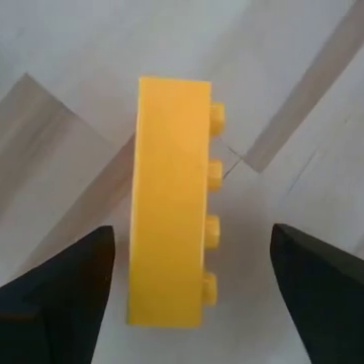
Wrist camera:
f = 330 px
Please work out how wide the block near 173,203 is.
1.9 cm

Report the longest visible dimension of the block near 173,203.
6.3 cm

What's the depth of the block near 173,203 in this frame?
8.3 cm

